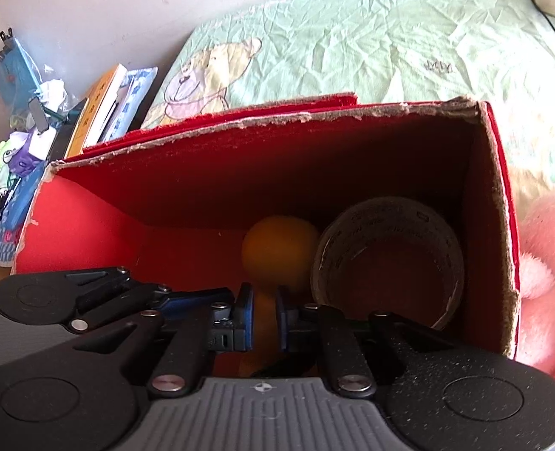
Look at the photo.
1. distance the box located at (187, 175) and the pale green bedspread located at (369, 48)
Use millimeters. Number only.
253
2. depth of the spot located at (280, 248)
Use millimeters. Number only.
186
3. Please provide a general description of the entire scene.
A black gripper reaches into an open box with a red interior, which contains a round orange object and a ring-shaped object. The box is in front of a pale green fabric with a printed design, and assorted colourful items are visible at the left edge.
4. Nearer to camera: the pale green bedspread located at (369, 48), or the tape roll located at (389, 260)?
tape roll
5. Which is farther away in this picture, the box located at (187, 175) or the spot at pixel (280, 17)?
spot at pixel (280, 17)
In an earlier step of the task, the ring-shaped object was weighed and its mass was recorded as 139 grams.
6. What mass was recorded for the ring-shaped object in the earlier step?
The recorded mass was 139 grams.
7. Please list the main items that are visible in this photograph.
Red-lined box, ring-shaped object, round orange object, black gripper, pale green fabric
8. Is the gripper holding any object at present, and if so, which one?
It is not clear from this view whether the black gripper is holding anything, as the area between its jaws is dark and partly hidden.
